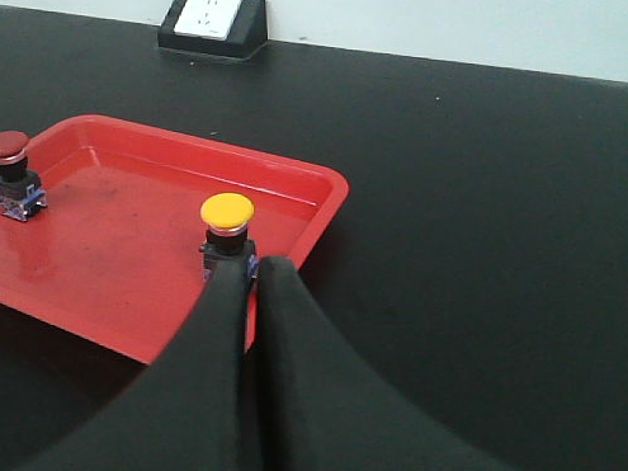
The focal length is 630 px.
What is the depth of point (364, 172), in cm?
64.1
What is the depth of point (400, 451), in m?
0.061
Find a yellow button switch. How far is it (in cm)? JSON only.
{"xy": [227, 210], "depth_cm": 45.4}
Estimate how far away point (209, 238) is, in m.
0.462
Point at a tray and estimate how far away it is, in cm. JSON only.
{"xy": [105, 264], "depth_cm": 52.2}
